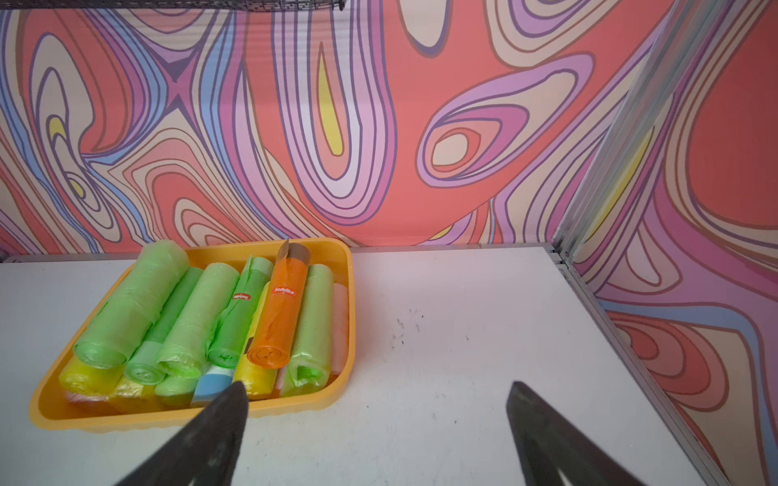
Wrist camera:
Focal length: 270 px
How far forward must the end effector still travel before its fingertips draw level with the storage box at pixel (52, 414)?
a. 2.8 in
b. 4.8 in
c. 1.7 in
b
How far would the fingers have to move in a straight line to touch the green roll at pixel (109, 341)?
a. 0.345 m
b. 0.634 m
a
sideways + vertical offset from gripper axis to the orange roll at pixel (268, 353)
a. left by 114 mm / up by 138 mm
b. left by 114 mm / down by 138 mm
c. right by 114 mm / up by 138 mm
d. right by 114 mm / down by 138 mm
b
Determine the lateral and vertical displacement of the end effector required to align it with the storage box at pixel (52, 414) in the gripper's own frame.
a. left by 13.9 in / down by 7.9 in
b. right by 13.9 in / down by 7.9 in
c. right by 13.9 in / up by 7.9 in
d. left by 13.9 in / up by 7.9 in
a
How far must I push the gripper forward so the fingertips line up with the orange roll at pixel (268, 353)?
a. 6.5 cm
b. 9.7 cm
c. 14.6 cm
c
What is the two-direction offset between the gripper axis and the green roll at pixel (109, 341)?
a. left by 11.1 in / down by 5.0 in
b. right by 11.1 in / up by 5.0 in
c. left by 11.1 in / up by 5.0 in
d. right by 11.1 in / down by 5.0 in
a
